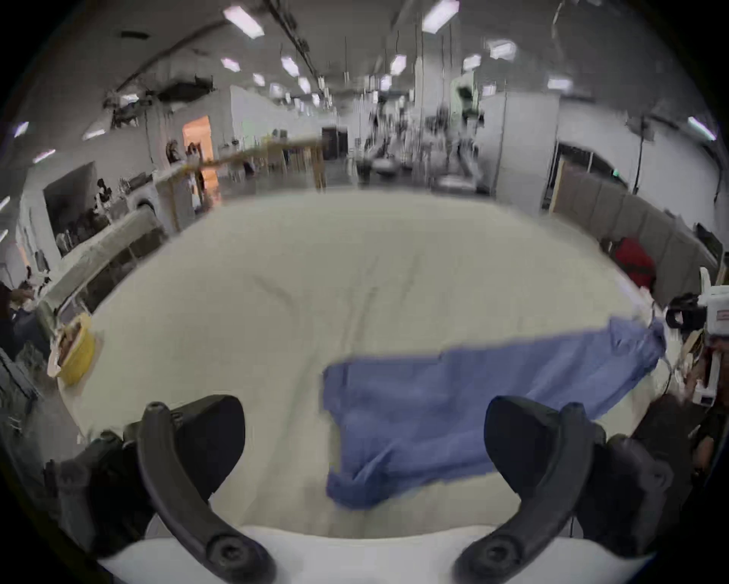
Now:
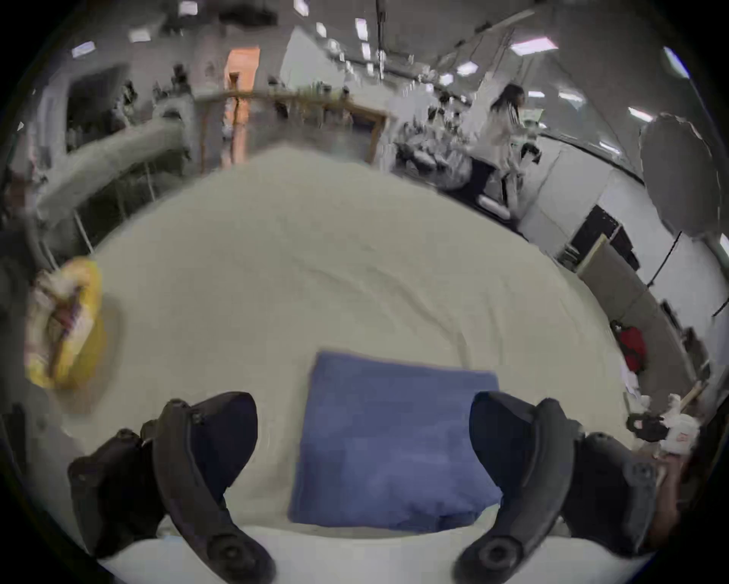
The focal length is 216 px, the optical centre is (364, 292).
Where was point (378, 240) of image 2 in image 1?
[269, 251]
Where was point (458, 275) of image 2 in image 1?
[342, 252]
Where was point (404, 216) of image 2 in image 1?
[308, 223]
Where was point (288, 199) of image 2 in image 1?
[214, 246]
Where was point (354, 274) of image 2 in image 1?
[237, 282]
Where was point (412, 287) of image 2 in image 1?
[282, 276]
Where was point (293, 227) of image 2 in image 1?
[209, 265]
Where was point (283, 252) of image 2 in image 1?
[197, 283]
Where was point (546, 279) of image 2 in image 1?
[494, 224]
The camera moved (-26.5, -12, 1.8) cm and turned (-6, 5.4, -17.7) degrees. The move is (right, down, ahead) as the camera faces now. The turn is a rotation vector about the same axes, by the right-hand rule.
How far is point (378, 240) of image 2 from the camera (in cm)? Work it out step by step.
Match in image 1: (269, 251)
Lens distortion: too large to triangulate
Depth by eye ≈ 44.9 cm
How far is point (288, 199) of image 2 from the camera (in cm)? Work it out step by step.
Match in image 1: (214, 246)
Lens distortion: too large to triangulate
Depth by eye ≈ 48.2 cm
